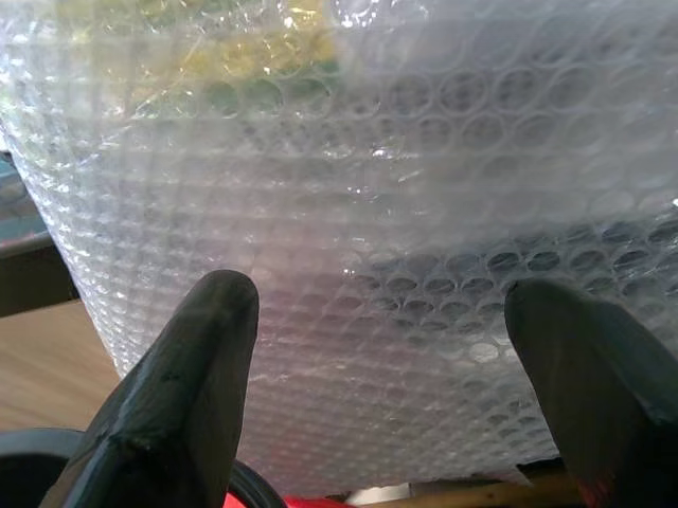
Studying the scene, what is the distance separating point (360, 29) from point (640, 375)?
3.02 inches

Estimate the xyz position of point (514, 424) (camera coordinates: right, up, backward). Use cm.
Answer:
(6.4, -6.4, -15.9)

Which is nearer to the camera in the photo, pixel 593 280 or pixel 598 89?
pixel 598 89

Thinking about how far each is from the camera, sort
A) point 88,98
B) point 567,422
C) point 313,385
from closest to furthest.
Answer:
point 567,422 < point 88,98 < point 313,385

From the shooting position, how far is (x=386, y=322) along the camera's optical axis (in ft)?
0.442

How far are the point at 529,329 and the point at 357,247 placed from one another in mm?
48

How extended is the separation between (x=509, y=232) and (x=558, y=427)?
46mm

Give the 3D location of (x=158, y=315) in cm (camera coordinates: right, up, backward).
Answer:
(-6.9, -2.4, -16.0)

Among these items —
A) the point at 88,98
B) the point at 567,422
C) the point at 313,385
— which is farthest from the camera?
the point at 313,385

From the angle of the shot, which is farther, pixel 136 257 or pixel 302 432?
pixel 302 432

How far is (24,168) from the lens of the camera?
135 mm

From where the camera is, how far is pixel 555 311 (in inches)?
3.16

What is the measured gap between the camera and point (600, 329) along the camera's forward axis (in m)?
0.069

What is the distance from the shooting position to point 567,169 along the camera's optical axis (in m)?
0.096

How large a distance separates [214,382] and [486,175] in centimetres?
7.2

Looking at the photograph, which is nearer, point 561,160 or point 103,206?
point 561,160

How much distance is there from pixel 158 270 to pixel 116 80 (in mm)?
62

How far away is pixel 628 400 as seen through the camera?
0.060m

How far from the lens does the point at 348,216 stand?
0.112 m

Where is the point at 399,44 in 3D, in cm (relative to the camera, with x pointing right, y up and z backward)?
(1.1, 4.1, -8.5)

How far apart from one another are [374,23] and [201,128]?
0.049 meters

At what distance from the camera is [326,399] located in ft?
0.555

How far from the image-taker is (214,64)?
0.096 m
